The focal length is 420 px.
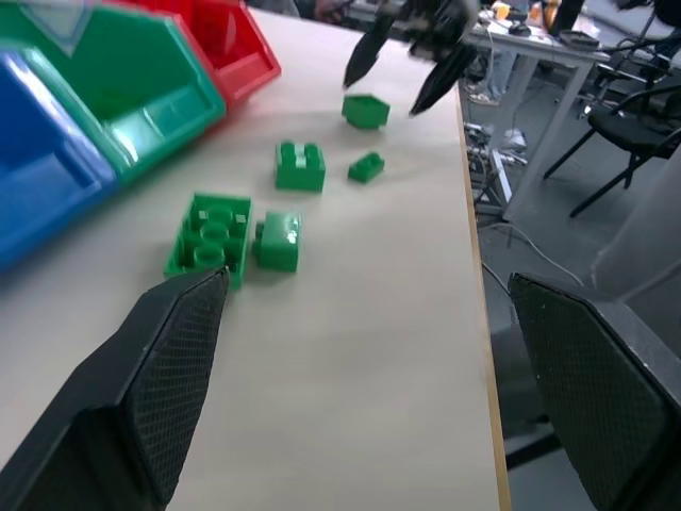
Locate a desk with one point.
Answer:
[526, 42]

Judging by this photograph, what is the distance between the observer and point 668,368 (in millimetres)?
61

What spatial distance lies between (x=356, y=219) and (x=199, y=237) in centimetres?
10.5

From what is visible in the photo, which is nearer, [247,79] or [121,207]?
[121,207]

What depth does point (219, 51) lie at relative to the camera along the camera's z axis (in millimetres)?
341

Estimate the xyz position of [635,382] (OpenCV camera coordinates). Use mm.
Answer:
(44, 19, 61)

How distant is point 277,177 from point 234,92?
0.302 feet

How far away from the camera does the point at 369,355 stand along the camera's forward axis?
182 millimetres

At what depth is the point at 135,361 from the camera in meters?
0.061

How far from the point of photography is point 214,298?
0.092 meters

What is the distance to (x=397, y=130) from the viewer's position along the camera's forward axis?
390mm

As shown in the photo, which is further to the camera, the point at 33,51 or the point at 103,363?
the point at 33,51

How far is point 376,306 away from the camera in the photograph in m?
0.206

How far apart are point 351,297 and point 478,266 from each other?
0.086 metres

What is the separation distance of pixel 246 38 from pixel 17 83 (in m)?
0.224

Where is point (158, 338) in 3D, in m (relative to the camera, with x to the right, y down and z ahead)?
(-0.028, 0.013, 0.065)

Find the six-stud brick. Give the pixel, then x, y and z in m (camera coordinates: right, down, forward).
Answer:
(210, 231), at (-0.060, -0.012, 0.197)

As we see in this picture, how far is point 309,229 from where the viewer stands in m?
0.249

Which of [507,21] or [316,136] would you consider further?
[507,21]
